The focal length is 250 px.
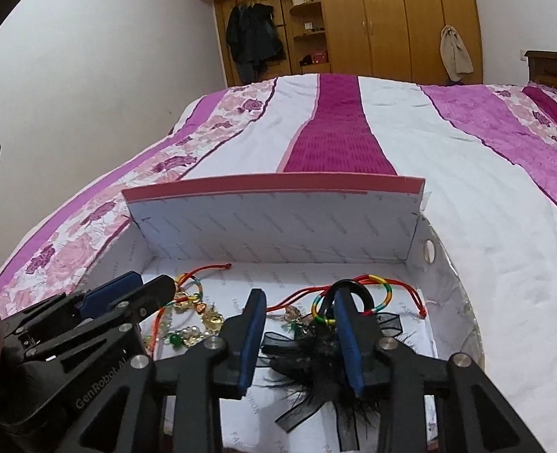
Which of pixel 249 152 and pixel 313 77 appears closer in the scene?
pixel 249 152

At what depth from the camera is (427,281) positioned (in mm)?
158

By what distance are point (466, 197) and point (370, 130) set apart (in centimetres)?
36.8

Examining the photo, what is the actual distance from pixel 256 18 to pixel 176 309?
3.230m

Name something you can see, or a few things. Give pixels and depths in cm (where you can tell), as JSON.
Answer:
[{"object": "box", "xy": [273, 226], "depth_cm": 20.8}, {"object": "rainbow cord bracelet", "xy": [388, 296]}, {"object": "wardrobe", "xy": [401, 20]}, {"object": "black feather ornament", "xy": [319, 358], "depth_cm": 10.9}]

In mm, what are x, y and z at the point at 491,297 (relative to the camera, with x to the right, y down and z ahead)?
(164, 55, 138)

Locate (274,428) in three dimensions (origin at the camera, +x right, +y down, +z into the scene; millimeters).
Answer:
(-5, 112, 108)

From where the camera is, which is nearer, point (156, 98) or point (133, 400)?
point (133, 400)

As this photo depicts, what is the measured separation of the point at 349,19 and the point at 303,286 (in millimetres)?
2575

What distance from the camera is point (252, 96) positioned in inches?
40.35

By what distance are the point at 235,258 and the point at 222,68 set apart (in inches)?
131.47

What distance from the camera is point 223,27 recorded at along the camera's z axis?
2.447 m

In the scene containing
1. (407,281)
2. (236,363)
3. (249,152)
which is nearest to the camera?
(236,363)

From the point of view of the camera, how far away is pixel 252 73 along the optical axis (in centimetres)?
264.9

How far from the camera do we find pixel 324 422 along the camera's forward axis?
0.107 metres

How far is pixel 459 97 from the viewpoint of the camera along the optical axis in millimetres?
740

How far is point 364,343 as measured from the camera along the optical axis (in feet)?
0.252

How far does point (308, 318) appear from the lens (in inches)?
6.35
